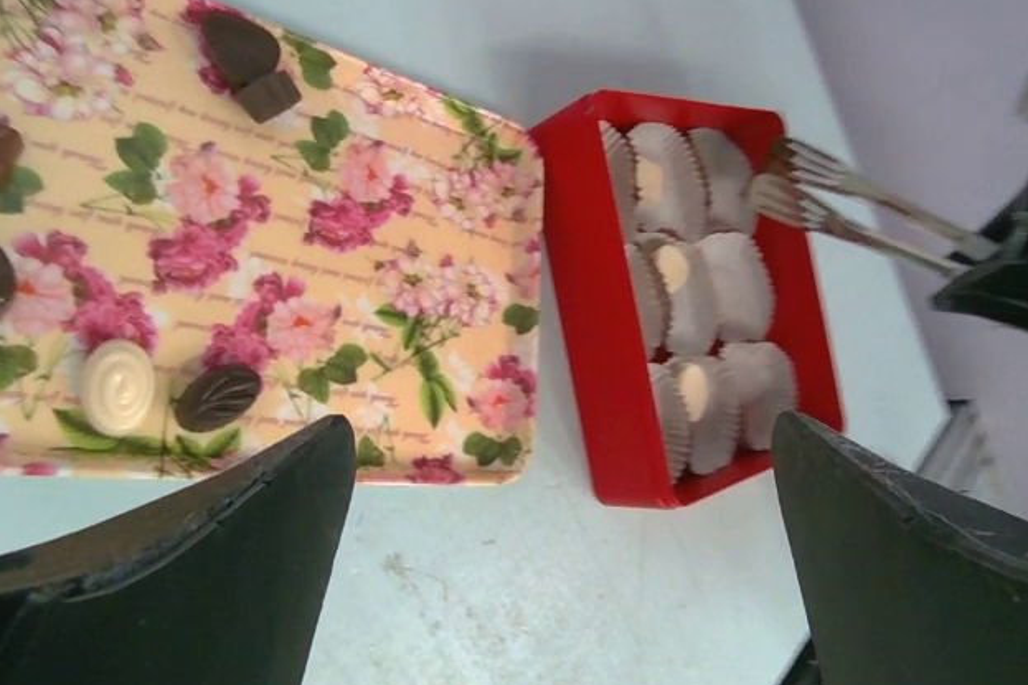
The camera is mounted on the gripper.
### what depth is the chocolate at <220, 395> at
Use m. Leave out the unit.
0.300

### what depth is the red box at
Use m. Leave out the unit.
0.422

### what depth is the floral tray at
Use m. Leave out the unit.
0.346

